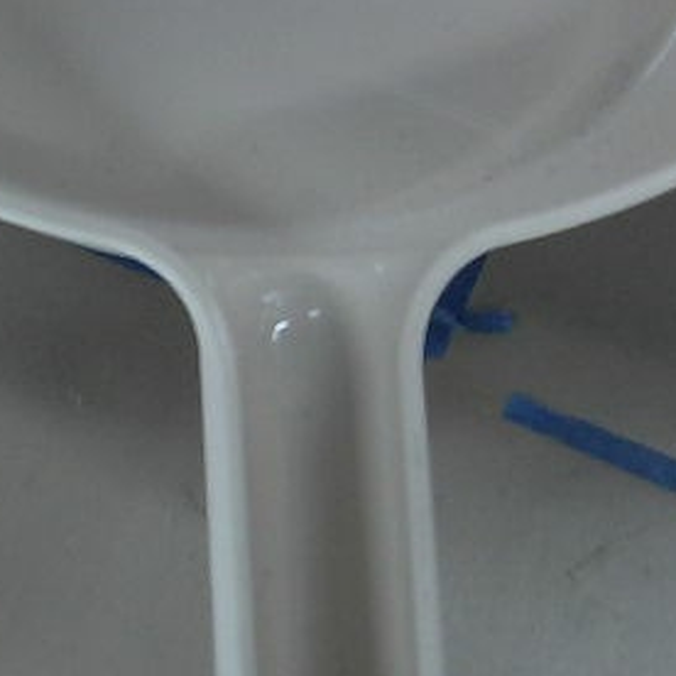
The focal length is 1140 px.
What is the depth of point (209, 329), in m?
0.15
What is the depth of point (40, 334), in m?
0.37
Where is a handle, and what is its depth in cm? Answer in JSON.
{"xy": [312, 363], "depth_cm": 14.8}
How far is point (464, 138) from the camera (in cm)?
20.3
